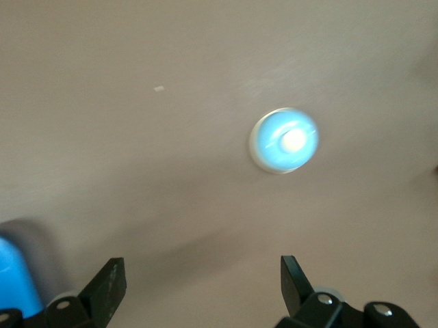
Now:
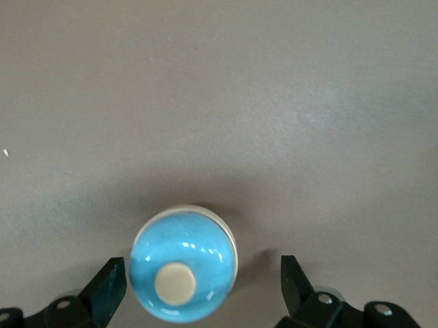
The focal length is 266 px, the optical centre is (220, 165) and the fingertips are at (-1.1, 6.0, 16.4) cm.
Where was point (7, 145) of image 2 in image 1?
[162, 84]
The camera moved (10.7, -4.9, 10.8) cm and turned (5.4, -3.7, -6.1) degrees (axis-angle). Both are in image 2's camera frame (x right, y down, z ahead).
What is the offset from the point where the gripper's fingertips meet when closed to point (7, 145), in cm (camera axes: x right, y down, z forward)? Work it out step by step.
Match in image 1: (162, 84)
Lens distortion: small
Without the rotation = (162, 84) rotated by (-5.4, 3.7, 6.1) degrees = (188, 107)
Parallax in x = 188 − 7 = 181 px
Pixels from centre = 188 − 220 = -32 px
Depth = (focal length × move right − pixels from centre × move ahead) ÷ parallax = (266 × 10.7 − (-32) × 10.8) ÷ 181 = (2846.2 − (-345.6)) ÷ 181 = 3191.8 ÷ 181 = 17.6 cm
Right of the camera ≈ -14.3 cm
Down from the camera ≈ -1.3 cm
From the fingertips = (right, down, depth) − fingertips = (-14.3, -1.3, 17.6) − (-1.1, 6.0, 16.4) = (-13.2, -7.3, 1.2) cm
Between the fingers? no
